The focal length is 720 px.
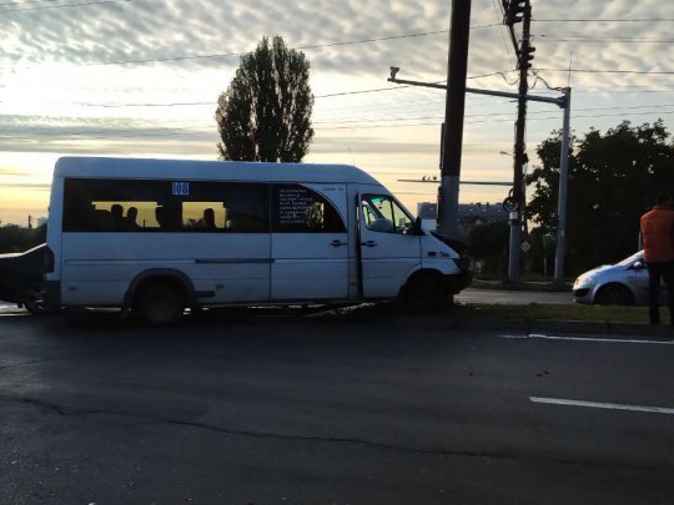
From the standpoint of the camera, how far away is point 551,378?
23.5 feet

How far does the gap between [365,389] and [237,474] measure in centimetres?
242

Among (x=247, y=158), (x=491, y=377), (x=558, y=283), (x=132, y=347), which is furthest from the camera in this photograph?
(x=247, y=158)

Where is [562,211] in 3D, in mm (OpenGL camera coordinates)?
(8457, 1546, -27103)

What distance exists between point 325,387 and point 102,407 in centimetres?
201

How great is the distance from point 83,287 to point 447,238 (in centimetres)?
602

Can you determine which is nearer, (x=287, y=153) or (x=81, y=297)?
(x=81, y=297)

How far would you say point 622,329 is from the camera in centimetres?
992

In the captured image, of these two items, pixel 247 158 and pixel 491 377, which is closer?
pixel 491 377

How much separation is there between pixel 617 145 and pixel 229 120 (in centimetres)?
2282

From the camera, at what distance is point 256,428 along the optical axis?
18.1 ft

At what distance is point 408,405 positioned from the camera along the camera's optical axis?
20.2ft

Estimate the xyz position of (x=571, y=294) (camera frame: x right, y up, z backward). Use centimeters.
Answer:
(728, -132, -2245)

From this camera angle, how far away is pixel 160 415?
589 cm

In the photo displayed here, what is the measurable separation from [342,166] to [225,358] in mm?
4384

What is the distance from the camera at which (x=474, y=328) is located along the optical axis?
35.1 ft

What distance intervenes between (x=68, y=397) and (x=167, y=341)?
3.26 meters

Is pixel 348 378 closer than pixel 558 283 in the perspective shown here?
Yes

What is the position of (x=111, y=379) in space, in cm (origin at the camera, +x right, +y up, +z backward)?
(-224, -127, -724)

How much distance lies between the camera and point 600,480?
439cm

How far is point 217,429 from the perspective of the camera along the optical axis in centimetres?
549

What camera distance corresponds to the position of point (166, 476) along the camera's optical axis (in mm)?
4497

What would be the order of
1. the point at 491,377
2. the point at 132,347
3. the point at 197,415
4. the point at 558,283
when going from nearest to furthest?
the point at 197,415 → the point at 491,377 → the point at 132,347 → the point at 558,283
